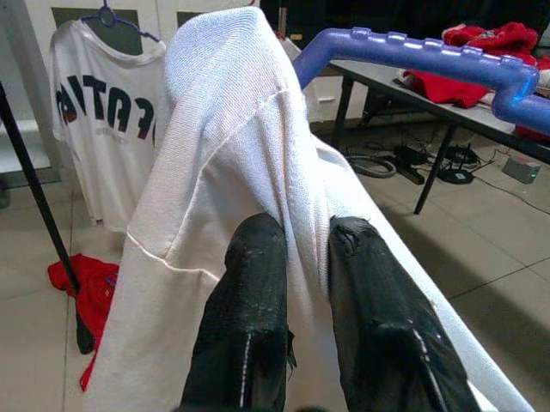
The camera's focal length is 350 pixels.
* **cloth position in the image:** column 232, row 147
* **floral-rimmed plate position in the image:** Floral-rimmed plate not found.
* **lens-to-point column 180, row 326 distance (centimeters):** 13.0
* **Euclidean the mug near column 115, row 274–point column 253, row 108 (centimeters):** Mug not visible.
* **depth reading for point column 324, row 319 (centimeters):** 9.3
